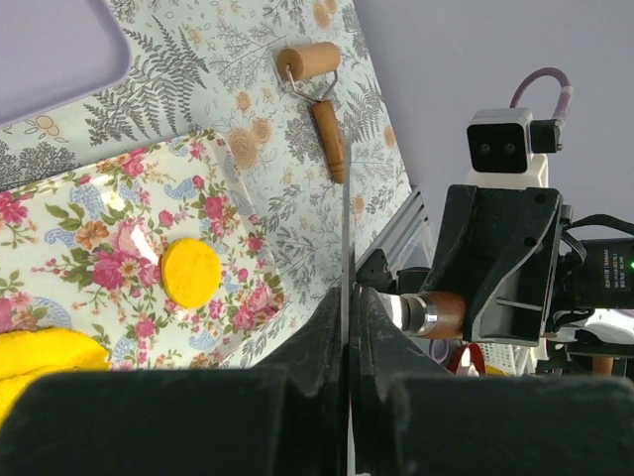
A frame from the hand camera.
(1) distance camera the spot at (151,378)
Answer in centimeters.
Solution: Estimated at 3.4 centimeters.
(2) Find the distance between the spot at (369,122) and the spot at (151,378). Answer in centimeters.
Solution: Roughly 72.6 centimeters in a straight line.
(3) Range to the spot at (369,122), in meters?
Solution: 0.722 meters, roughly.
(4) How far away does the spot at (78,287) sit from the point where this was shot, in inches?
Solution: About 13.6 inches from the camera.
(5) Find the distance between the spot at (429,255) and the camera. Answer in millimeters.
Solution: Its depth is about 875 millimeters.
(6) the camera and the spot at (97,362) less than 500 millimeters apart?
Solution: Yes
